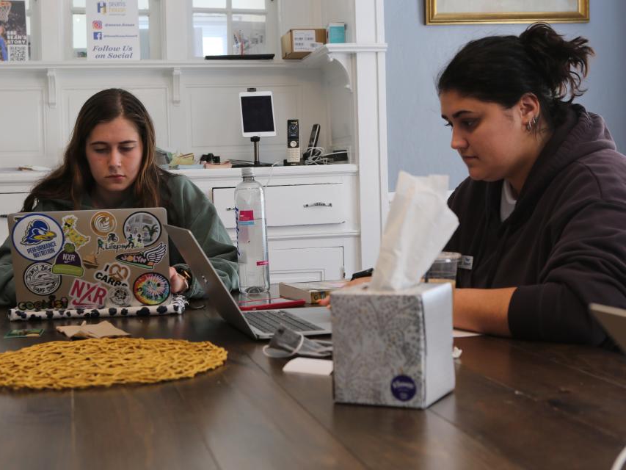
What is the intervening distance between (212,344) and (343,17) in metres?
2.76

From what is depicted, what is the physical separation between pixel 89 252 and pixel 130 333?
0.80 ft

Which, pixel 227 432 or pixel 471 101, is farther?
pixel 471 101

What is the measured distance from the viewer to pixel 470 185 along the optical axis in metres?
1.85

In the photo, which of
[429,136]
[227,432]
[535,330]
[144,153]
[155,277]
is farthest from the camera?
[429,136]

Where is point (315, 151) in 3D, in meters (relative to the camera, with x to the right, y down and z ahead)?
(0.01, -0.39, 3.82)

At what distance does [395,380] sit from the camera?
0.78 metres

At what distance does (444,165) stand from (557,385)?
115 inches

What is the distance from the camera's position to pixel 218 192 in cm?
334

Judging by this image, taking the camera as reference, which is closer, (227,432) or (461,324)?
(227,432)

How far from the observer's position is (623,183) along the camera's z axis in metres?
1.31

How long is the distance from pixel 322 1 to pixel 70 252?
2737 mm

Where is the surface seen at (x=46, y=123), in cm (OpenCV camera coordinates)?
(-123, -51, 372)

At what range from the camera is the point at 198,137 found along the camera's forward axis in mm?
3843

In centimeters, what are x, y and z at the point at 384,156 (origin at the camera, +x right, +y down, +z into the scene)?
(31, -34, 351)

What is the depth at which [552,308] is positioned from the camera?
113cm

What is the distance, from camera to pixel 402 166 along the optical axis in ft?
12.1

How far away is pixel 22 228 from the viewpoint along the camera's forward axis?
1470mm

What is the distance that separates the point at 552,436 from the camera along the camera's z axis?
2.25 ft

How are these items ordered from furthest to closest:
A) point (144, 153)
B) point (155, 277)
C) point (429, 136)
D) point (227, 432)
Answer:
point (429, 136)
point (144, 153)
point (155, 277)
point (227, 432)

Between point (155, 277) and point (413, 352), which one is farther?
point (155, 277)

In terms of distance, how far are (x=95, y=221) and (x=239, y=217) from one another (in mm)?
319

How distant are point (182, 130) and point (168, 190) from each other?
1.82 m
